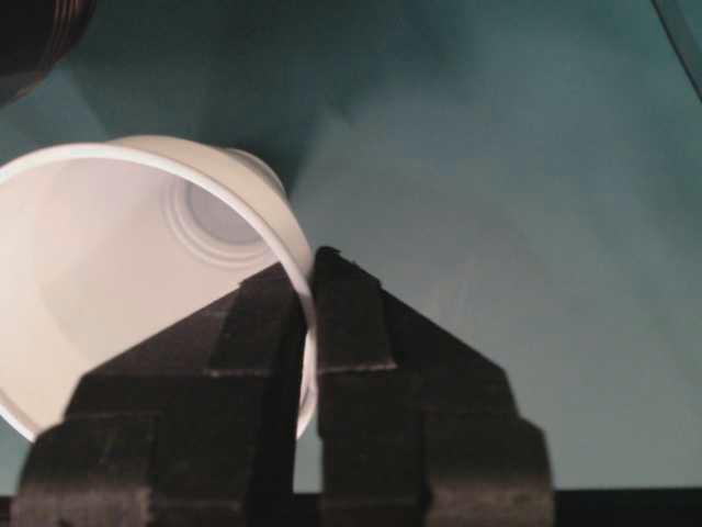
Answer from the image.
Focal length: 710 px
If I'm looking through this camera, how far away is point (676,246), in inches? Roughly 8.3 inches
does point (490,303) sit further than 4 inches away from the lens Yes
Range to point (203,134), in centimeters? Roughly 20.4 centimeters
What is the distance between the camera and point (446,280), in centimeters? Roughly 22.1 centimeters
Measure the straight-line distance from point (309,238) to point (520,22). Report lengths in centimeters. Roughly 8.5 centimeters
